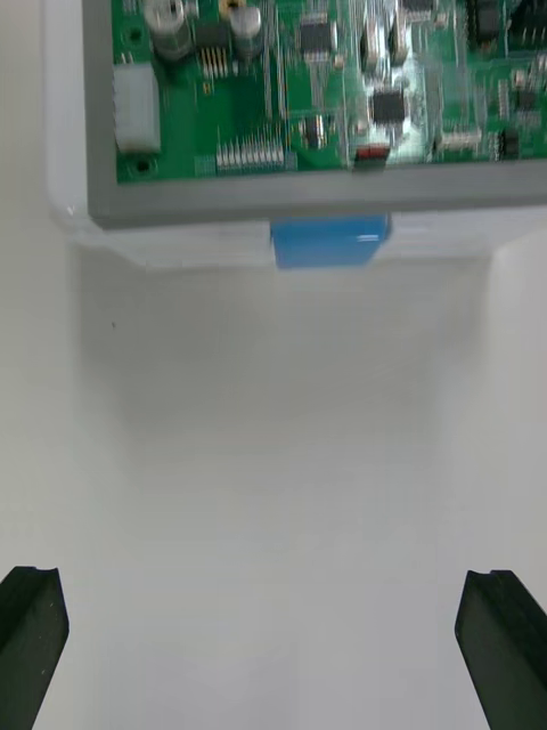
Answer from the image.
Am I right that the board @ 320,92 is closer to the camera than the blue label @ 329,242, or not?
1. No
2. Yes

2. Yes

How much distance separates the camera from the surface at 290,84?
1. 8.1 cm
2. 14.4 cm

2. 14.4 cm

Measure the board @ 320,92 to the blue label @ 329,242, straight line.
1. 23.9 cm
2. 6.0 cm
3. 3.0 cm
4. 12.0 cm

2. 6.0 cm

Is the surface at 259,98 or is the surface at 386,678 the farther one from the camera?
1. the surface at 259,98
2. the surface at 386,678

2. the surface at 386,678

